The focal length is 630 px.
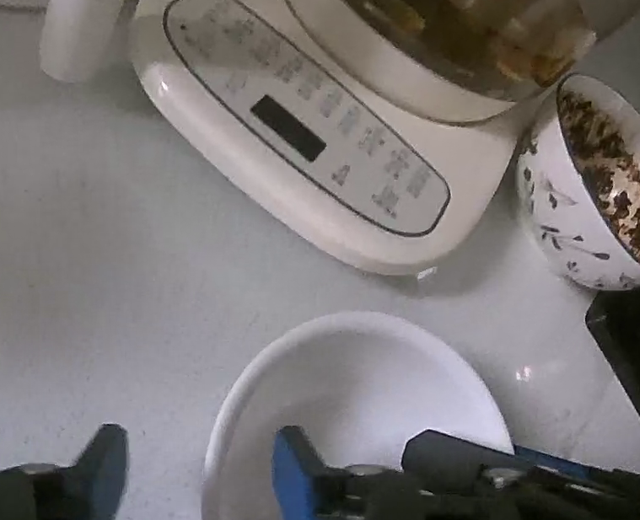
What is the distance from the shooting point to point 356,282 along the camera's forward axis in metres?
0.27

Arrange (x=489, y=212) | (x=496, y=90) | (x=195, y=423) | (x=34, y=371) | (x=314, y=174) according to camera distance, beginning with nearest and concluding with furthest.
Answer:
(x=34, y=371) → (x=195, y=423) → (x=314, y=174) → (x=496, y=90) → (x=489, y=212)

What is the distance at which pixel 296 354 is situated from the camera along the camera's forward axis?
0.18 m

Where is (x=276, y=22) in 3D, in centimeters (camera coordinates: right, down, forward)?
(-1.6, -10.2, 25.8)

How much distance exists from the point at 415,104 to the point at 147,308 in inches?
5.60

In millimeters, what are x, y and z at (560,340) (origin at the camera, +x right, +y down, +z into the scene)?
(131, 41, 323)

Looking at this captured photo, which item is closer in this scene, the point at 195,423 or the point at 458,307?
the point at 195,423

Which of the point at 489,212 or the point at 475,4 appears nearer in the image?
the point at 475,4

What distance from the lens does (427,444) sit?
19.2cm

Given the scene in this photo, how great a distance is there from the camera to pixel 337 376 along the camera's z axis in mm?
195

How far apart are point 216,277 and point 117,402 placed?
0.06 m

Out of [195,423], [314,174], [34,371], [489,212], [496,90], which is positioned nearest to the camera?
[34,371]

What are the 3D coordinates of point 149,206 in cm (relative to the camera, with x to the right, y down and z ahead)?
(-6.4, -2.1, 23.4)

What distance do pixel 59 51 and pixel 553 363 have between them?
10.71 inches

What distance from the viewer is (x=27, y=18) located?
0.24 m

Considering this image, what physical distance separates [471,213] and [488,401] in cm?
10.0

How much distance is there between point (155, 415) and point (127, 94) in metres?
0.13

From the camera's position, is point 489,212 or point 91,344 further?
point 489,212

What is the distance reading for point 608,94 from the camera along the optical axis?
1.115 feet

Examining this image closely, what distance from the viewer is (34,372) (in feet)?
0.62

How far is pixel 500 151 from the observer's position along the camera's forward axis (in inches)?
11.75

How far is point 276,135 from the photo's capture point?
0.757ft

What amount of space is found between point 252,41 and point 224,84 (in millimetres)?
29
